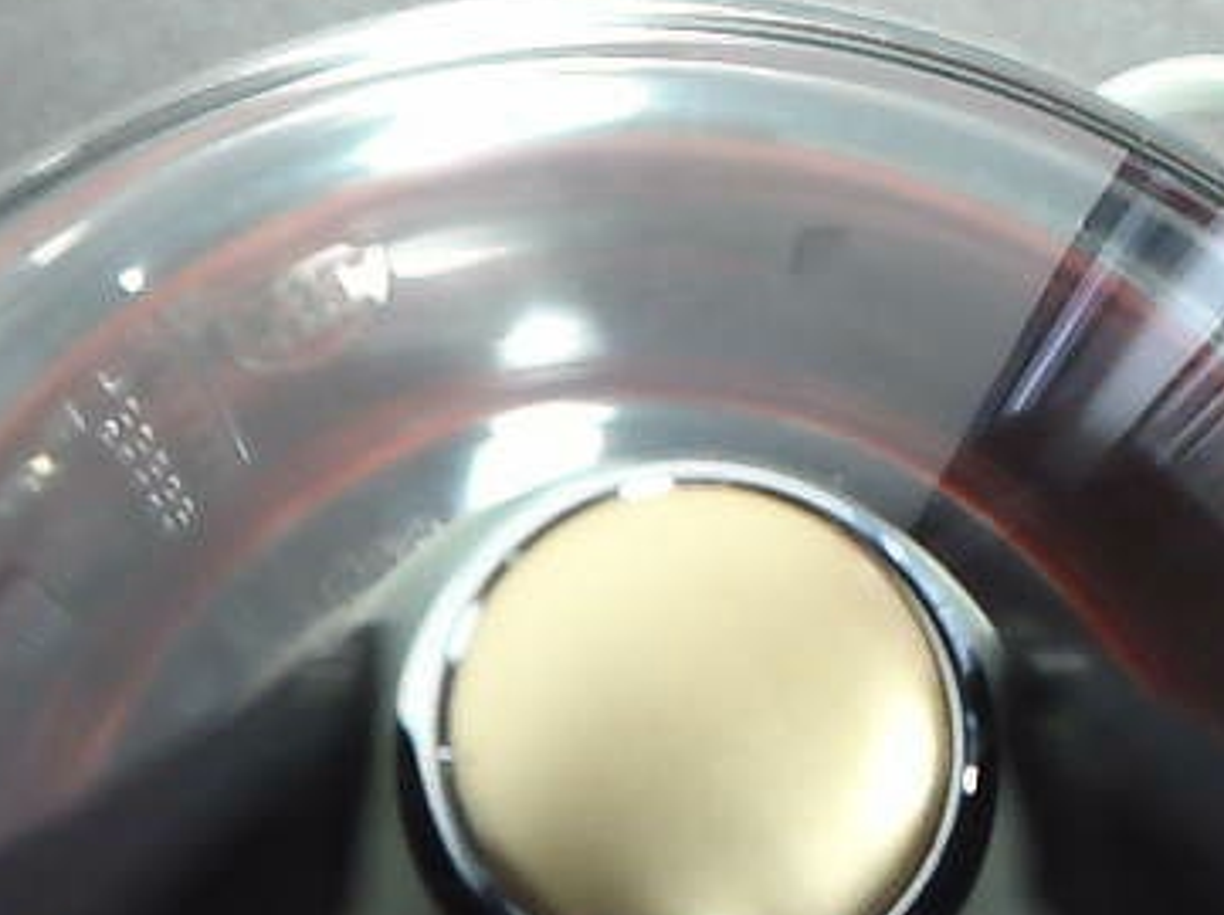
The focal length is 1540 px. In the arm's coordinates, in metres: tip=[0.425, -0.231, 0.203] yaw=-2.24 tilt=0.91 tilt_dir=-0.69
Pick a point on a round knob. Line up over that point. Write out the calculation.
Round knob: pixel (703, 693)
Spot straight below the gripper: (692, 668)
Offset right in the picture ≈ 0.001 m
Offset up in the picture ≈ -0.004 m
Picture right, in the arm's axes = (cos(yaw), sin(yaw)) = (cos(-2.24), sin(-2.24)) = (-0.620, -0.784)
Picture up, in the arm's axes = (-sin(yaw), cos(yaw)) = (0.784, -0.620)
Move = offset right × picture right + offset up × picture up = 0.001 × (-0.620, -0.784) + (-0.004) × (0.784, -0.620) = (-0.004, 0.002) m
Target = tip + move = (0.425, -0.231) + (-0.004, 0.002) = (0.421, -0.229) m
Distance to move = √((-0.004)² + 0.002²) = 0.004 m
Lined up before the move (within 0.02 m)? 0.004 < 0.02, so yes
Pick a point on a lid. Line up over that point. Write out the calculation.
Lid: pixel (703, 371)
Spot straight below the gripper: (692, 668)
Offset right in the picture ≈ 0.003 m
Offset up in the picture ≈ 0.070 m
Picture right, in the arm's axes = (cos(yaw), sin(yaw)) = (cos(-2.24), sin(-2.24)) = (-0.620, -0.784)
Picture up, in the arm's axes = (-sin(yaw), cos(yaw)) = (0.784, -0.620)
Move = offset right × picture right + offset up × picture up = 0.003 × (-0.620, -0.784) + 0.070 × (0.784, -0.620) = (0.053, -0.046) m
Target = tip + move = (0.425, -0.231) + (0.053, -0.046) = (0.478, -0.277) m
Distance to move = √(0.053² + (-0.046)²) = 0.070 m
Lined up before the move (within 0.02 m)? 0.070 ≥ 0.02, so no
